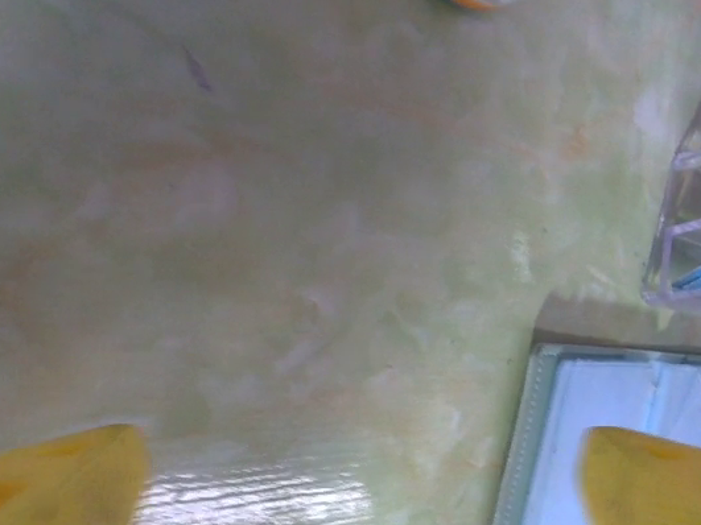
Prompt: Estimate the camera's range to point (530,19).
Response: Around 6.5 in

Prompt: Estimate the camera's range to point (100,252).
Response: Around 4.5 in

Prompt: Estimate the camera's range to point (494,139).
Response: Around 6.5 in

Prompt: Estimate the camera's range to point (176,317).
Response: Around 4.9 in

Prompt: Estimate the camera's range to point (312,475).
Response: Around 5.9 in

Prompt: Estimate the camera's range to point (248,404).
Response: Around 5.4 in

